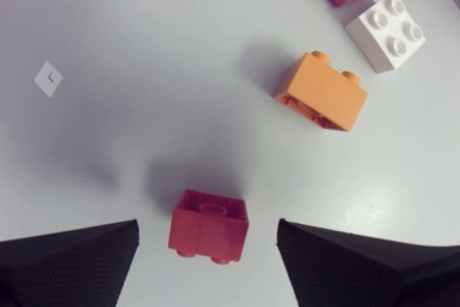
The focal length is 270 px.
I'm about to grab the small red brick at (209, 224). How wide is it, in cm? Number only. 3.1
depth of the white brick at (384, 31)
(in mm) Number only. 103
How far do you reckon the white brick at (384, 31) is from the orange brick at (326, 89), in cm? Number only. 5.3
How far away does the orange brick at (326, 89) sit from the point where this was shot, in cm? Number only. 9.9
